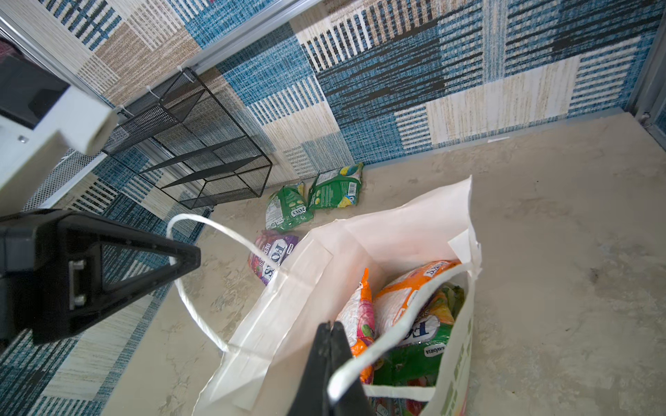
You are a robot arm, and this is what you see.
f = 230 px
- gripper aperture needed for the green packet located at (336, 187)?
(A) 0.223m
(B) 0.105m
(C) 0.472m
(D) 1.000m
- B
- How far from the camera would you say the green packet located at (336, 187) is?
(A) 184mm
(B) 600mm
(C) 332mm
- B
